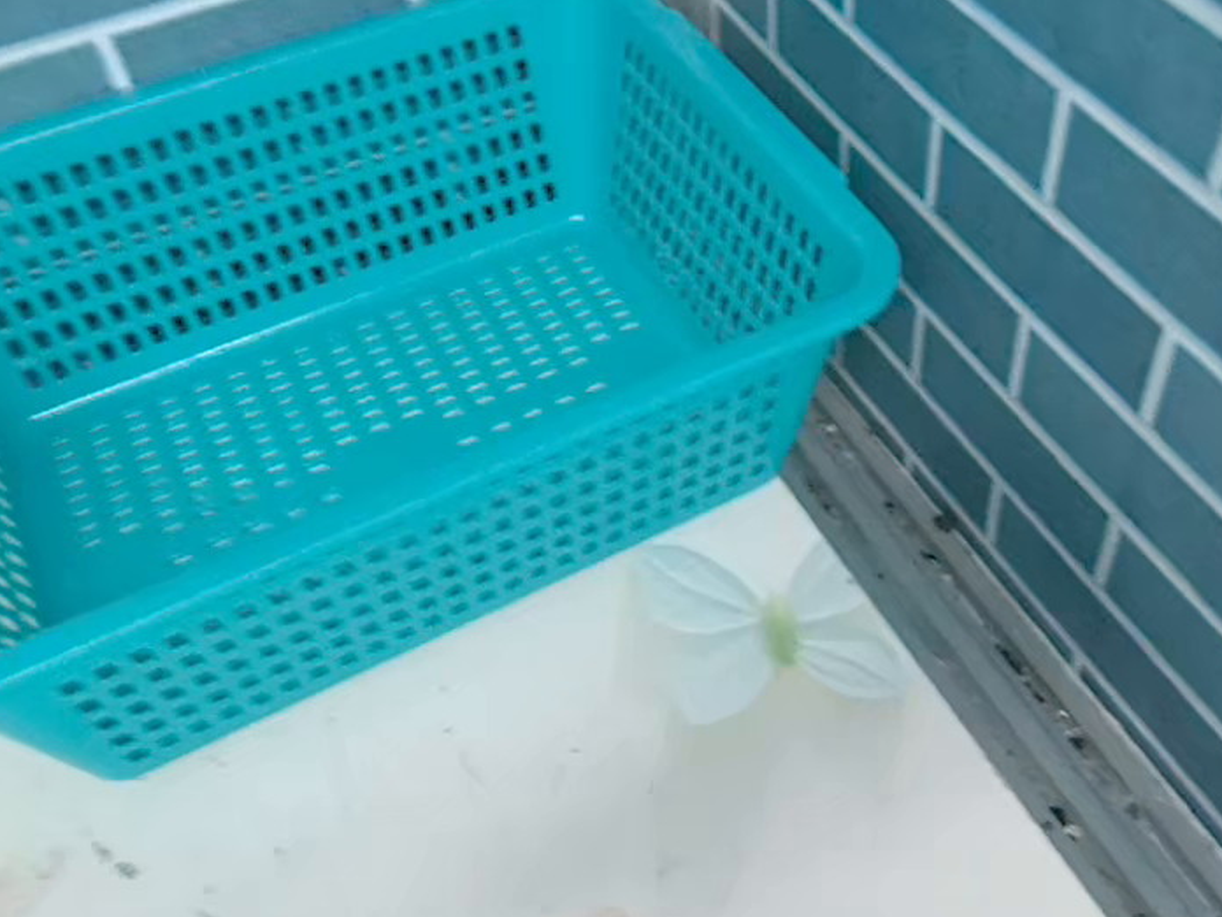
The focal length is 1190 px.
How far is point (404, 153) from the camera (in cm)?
54.3
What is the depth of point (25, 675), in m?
0.323
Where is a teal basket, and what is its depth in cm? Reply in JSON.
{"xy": [281, 353], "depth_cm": 54.5}
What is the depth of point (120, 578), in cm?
47.2
